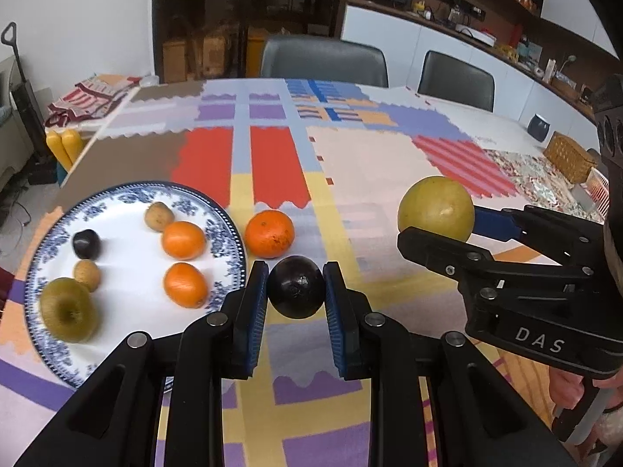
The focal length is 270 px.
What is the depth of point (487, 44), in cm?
101.7
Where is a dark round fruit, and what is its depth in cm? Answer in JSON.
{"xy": [296, 288], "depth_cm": 10.2}
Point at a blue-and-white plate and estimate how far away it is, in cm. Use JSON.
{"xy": [124, 280], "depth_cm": 18.2}
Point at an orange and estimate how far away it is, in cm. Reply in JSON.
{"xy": [269, 233], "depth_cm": 20.6}
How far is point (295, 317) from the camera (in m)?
0.109
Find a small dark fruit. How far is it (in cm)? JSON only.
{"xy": [86, 244], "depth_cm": 17.8}
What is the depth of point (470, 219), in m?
0.133
